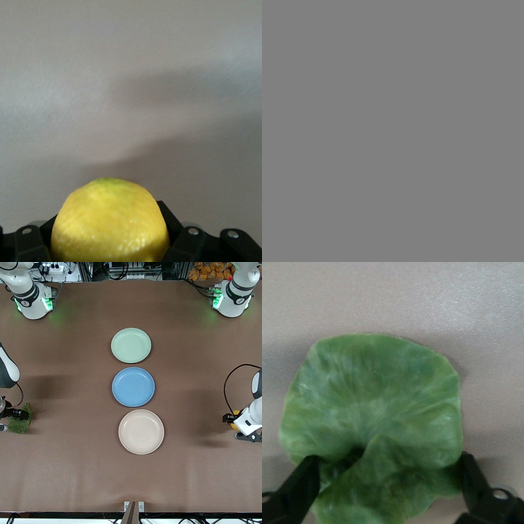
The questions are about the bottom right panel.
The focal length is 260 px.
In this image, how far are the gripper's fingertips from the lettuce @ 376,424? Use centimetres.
Approximately 4.1 centimetres.
